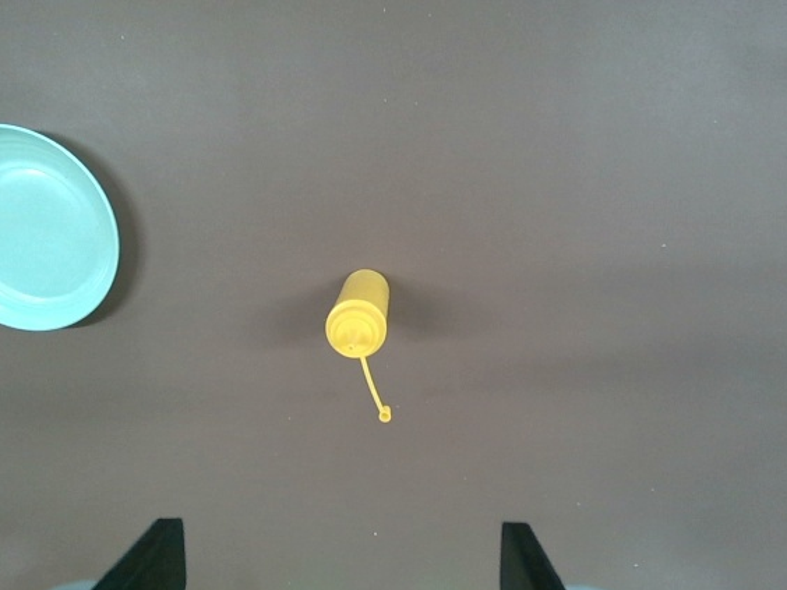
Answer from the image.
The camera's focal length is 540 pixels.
Q: How far off is the yellow bottle located at column 356, row 320 from the hand's fingertips?
A: ~258 mm
